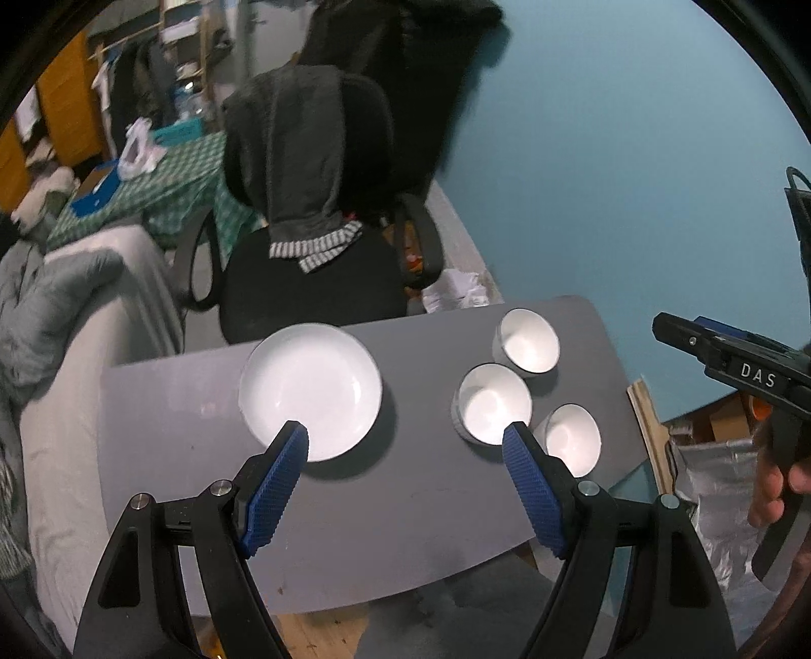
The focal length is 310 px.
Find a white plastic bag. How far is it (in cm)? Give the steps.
Location: (457, 289)
Opposite edges: (423, 293), (482, 285)
Size in the image = sqrt((482 - 423)^2 + (293 - 285)^2) = 60 px
Actual size: about 18.5 cm
Distance from the camera = focal length * actual size / size in the image = 310 * 18.5 / 60 = 95.6 cm
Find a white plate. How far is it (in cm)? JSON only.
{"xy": [310, 374], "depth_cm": 39.2}
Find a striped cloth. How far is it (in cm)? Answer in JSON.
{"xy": [314, 252], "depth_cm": 74.9}
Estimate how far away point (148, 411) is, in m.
0.32
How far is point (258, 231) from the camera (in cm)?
76.1
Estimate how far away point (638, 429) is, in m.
0.47
